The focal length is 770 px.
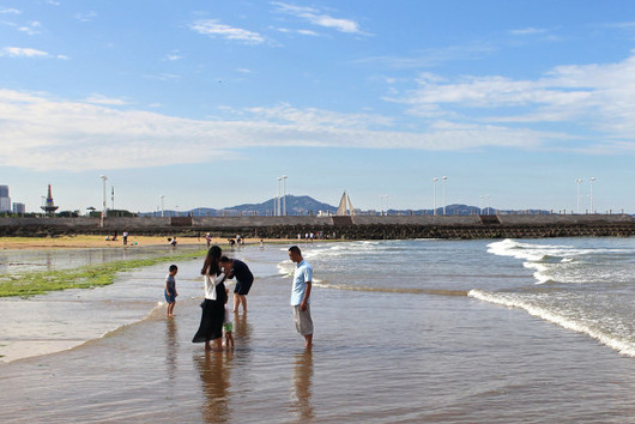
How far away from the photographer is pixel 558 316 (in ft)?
58.0

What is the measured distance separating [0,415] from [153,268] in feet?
107

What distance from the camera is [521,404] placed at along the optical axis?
8998mm

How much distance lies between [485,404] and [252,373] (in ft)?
13.0

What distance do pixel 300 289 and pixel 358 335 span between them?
2648 millimetres

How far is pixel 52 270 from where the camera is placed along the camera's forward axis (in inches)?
1568

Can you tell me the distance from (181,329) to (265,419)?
843cm

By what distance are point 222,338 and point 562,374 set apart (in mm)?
6476

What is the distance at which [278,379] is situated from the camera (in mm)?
11156

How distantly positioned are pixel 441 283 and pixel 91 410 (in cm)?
2243

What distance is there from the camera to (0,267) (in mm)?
42062

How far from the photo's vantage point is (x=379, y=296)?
24610mm

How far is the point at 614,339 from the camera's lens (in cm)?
1386

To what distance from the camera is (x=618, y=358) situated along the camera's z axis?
11924 millimetres

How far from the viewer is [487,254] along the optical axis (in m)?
61.9

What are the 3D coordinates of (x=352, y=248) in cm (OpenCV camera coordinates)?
(395, 387, 8017)

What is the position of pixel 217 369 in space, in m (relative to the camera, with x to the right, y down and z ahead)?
(-1.43, 2.39, 12.05)

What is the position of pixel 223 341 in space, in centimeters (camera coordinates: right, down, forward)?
(-163, 241, 1467)
